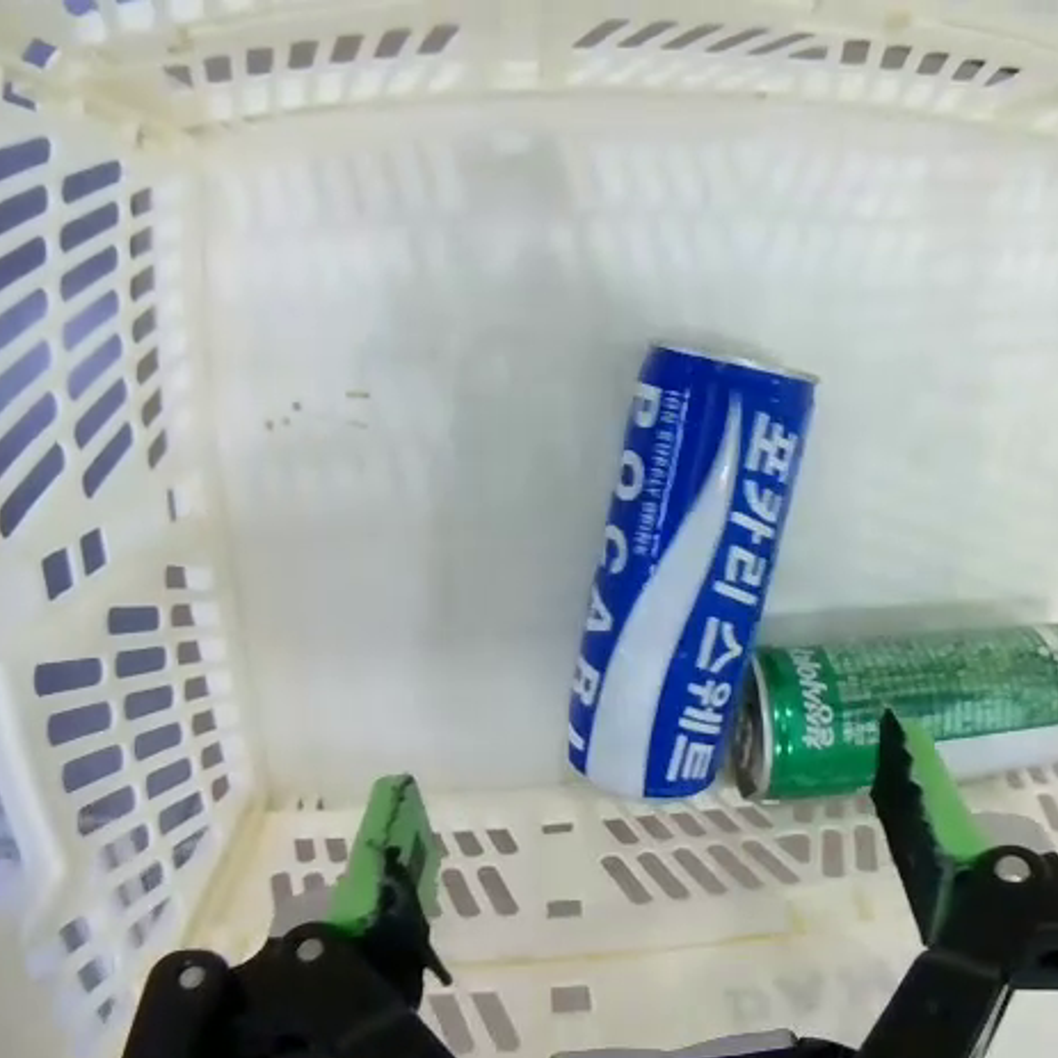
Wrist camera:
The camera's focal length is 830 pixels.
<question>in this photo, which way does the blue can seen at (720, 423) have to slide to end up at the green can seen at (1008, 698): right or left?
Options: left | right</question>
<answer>right</answer>
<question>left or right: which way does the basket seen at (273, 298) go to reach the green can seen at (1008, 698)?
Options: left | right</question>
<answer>right</answer>
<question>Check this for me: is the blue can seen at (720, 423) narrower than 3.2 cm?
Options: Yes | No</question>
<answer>No</answer>
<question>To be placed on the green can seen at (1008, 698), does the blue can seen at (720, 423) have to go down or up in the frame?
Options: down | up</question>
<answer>down</answer>
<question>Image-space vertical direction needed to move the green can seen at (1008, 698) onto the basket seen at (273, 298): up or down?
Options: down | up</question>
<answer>up</answer>
